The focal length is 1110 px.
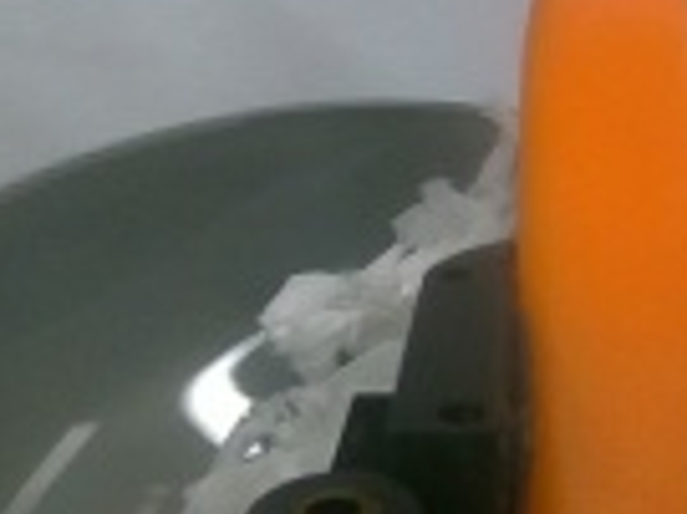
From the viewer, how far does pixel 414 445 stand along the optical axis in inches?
3.07

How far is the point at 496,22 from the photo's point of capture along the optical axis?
0.798ft

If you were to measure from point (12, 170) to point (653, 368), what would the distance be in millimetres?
173

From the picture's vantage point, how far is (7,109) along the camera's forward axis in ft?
0.81

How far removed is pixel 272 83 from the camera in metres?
0.24

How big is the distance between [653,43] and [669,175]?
3.0cm

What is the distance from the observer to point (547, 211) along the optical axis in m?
0.12

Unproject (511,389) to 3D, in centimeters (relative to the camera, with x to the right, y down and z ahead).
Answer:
(1.3, 1.0, 8.6)

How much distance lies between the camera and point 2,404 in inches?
7.17

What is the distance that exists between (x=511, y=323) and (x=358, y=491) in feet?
0.10

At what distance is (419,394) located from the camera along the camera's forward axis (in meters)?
0.08

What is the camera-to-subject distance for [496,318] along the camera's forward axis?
9.5cm

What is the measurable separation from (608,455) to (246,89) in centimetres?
16.8

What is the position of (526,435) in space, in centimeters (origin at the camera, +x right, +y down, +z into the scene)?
(1.5, 1.4, 8.8)

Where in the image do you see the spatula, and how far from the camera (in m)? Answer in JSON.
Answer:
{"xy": [618, 292], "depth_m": 0.099}
